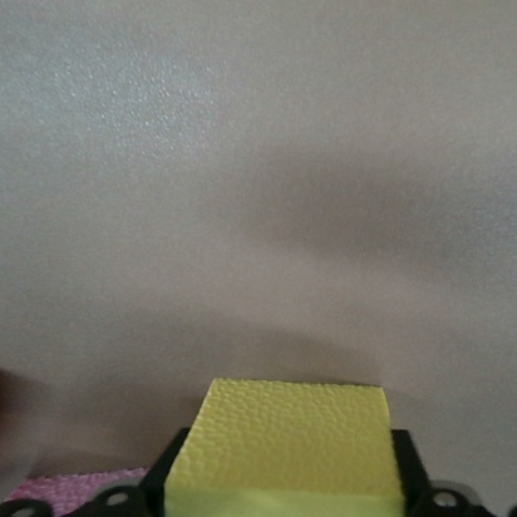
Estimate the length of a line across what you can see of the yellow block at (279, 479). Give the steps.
True span ≈ 5.8 cm
Endpoints: (167, 479), (398, 479)
Apparent span = 398 - 167 = 231 px
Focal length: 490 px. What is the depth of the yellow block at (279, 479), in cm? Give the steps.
Distance from the camera = focal length × true span / apparent span = 490 × 5.8 / 231 = 12.3 cm
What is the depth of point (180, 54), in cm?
14.6
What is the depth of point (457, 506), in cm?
11.1
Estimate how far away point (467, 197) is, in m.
0.158
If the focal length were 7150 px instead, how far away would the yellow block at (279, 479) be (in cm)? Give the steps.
Distance from the camera = focal length × true span / apparent span = 7150 × 5.8 / 231 = 179.5 cm
